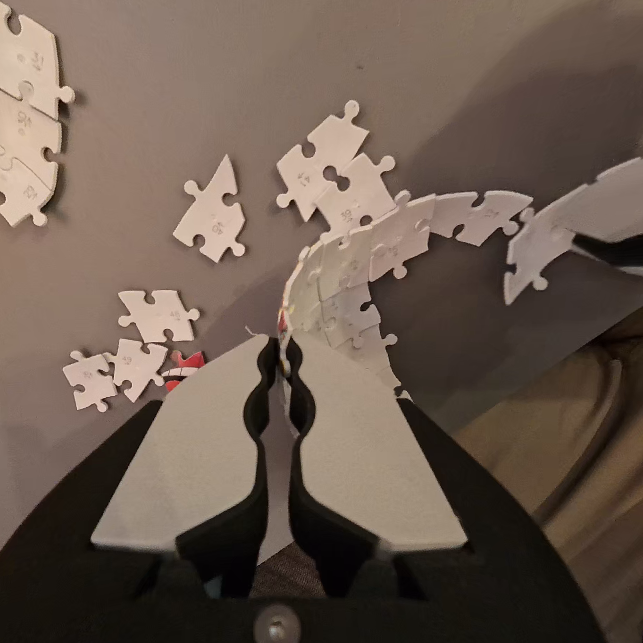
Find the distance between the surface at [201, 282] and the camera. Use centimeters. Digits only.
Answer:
18.1
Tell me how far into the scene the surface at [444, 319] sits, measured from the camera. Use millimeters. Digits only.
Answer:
197
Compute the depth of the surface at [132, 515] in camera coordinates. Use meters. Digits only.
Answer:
0.060
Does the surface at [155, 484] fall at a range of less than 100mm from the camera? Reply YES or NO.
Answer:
YES.
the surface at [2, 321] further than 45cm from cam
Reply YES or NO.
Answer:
NO.
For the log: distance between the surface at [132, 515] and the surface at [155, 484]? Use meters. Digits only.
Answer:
0.007
